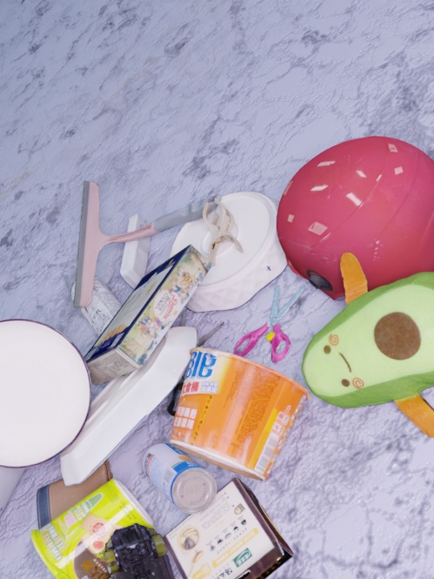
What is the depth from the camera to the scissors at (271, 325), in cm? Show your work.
Edges: (300, 287), (281, 360)
Actual size parallel to the image plane ~ 9.9 cm
Size in pixels = sqrt((300 - 281)**2 + (360 - 287)**2) = 75 px
Focal length ~ 800 px
Depth = focal length * actual size / size in pixels = 800 * 9.9 / 75 = 105.6 cm
